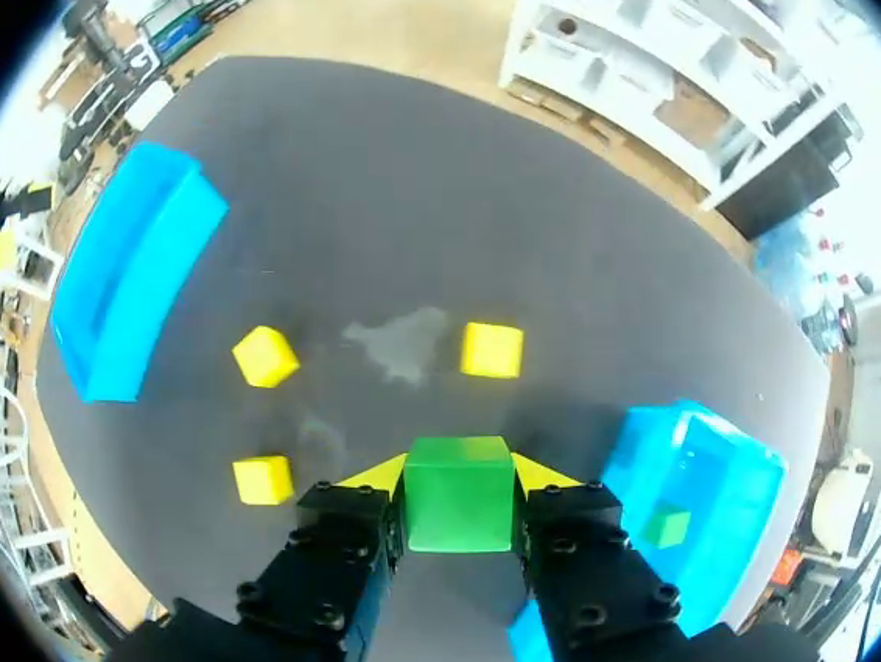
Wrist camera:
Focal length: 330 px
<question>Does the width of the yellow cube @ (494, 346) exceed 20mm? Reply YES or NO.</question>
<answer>YES</answer>
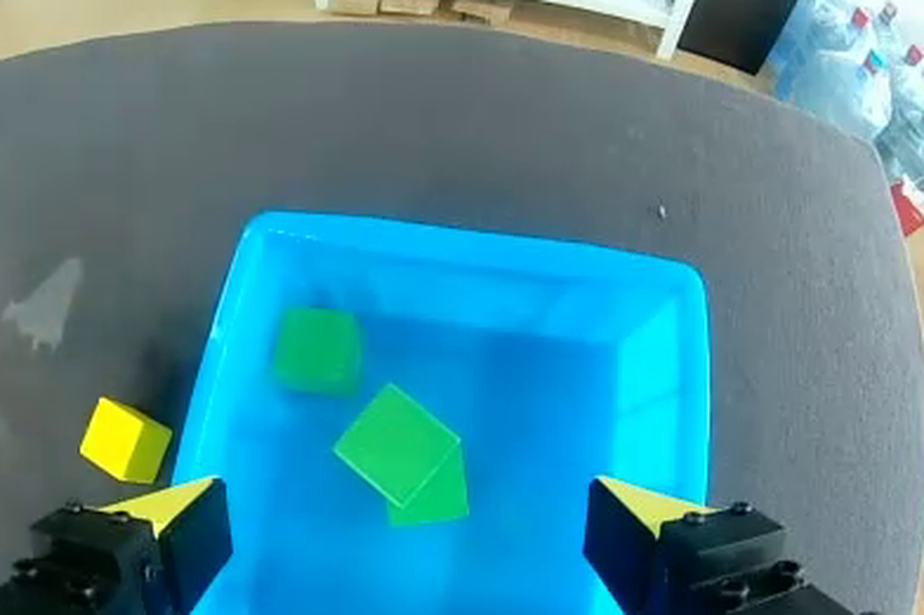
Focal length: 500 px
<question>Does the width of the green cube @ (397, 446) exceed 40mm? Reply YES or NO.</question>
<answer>NO</answer>
